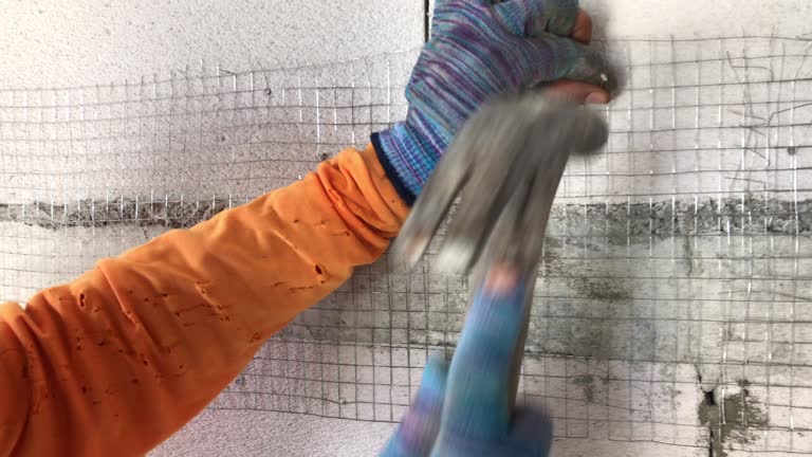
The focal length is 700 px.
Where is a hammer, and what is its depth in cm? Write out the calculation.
Location: (499, 193)
Endpoints: (458, 272), (550, 97)
Size in pixels = sqrt((550 - 458)^2 + (272 - 97)^2) = 198 px
True size ≈ 14.3 cm
Depth = focal length * true size / size in pixels = 700 * 14.3 / 198 = 50.6 cm
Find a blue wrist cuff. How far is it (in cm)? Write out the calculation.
Location: (392, 172)
Endpoints: (372, 133), (411, 205)
Size in pixels = sqrt((411 - 372)^2 + (205 - 133)^2) = 82 px
True size ≈ 7.6 cm
Depth = focal length * true size / size in pixels = 700 * 7.6 / 82 = 64.9 cm
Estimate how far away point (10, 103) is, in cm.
92.1
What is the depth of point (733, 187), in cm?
67.2
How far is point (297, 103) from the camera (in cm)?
79.7
